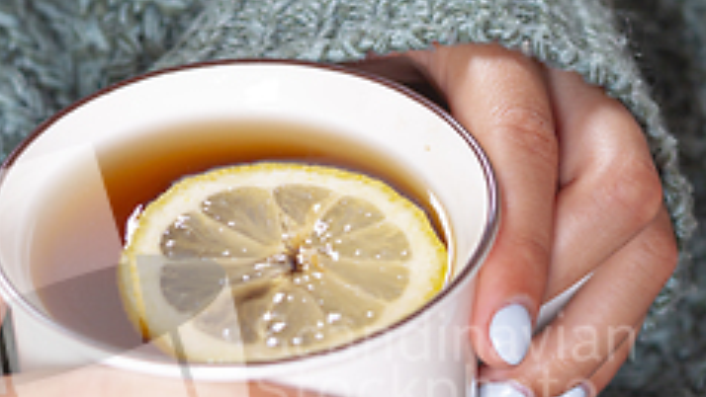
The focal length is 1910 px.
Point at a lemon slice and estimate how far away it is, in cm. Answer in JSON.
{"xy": [277, 262], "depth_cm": 33.1}
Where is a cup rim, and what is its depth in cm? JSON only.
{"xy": [235, 368], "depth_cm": 28.3}
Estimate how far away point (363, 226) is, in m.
0.331
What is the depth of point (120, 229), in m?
0.348
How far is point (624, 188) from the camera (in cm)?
37.0
